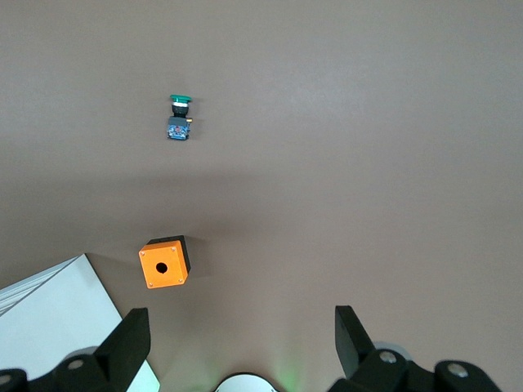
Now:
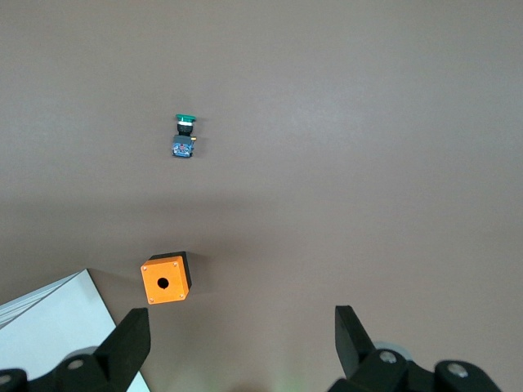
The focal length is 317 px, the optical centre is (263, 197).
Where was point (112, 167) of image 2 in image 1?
[106, 150]
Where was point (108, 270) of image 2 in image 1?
[106, 255]
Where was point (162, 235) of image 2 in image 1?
[159, 219]
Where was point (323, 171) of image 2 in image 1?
[323, 153]
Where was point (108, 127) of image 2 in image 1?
[100, 109]
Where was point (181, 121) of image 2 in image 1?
[175, 102]
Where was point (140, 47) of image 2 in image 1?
[130, 23]
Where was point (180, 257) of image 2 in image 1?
[178, 242]
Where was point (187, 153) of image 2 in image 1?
[183, 136]
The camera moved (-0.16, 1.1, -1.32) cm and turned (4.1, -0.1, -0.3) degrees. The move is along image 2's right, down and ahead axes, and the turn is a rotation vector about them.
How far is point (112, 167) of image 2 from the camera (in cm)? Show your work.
Match in image 1: (106, 150)
Lens distortion: small
With the camera's turn undone = (106, 150) rotated by (-4.1, 0.1, 0.3) degrees = (108, 172)
Disparity in y = 172 - 167 = 5 px, too small to triangulate
Depth ≈ 62.6 cm
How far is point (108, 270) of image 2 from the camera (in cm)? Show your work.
Match in image 1: (106, 255)
Lens distortion: small
With the camera's turn undone = (106, 255) rotated by (-4.1, 0.1, 0.3) degrees = (104, 278)
Disparity in y = 278 - 270 = 8 px, too small to triangulate
Depth ≈ 65.9 cm
